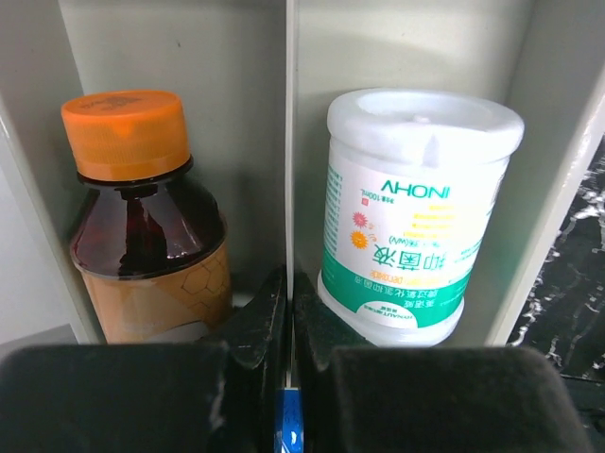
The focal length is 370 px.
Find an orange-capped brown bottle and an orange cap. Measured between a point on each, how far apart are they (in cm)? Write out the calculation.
Orange-capped brown bottle: at (149, 249), depth ~ 11.4 cm
Orange cap: at (127, 136), depth ~ 10.2 cm
Gap in the image plane ~ 3.2 cm
Depth gap = 11.4 - 10.2 = 1.2 cm
Total distance = sqrt(gap in the image plane**2 + depth gap**2) = sqrt(3.2**2 + 1.2**2) = 3.4 cm
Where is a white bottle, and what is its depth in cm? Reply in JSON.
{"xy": [419, 158], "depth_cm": 10.2}
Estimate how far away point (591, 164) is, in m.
0.303
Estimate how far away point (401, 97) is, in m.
0.127
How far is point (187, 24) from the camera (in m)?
0.136
